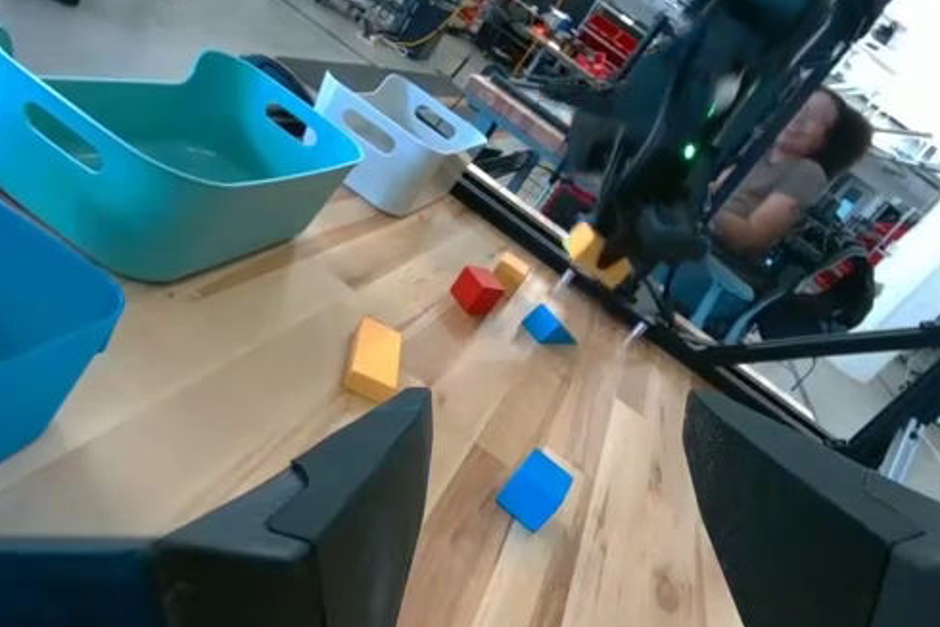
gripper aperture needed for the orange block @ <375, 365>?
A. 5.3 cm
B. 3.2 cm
B.
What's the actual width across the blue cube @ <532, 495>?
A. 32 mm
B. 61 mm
A.
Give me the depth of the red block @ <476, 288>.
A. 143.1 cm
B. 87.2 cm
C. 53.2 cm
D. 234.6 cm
C.
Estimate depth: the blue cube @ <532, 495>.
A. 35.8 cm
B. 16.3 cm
A.
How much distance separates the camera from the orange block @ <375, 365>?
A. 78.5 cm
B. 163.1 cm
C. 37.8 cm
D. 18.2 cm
C.
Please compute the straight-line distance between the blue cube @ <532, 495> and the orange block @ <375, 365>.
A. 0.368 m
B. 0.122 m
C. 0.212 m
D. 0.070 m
B.
